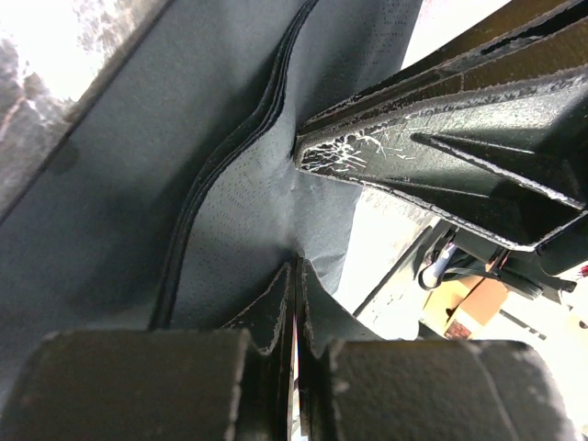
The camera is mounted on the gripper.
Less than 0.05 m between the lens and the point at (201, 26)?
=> no
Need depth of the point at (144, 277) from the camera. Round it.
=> 0.09 m
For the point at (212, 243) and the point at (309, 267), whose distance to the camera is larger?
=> the point at (309, 267)
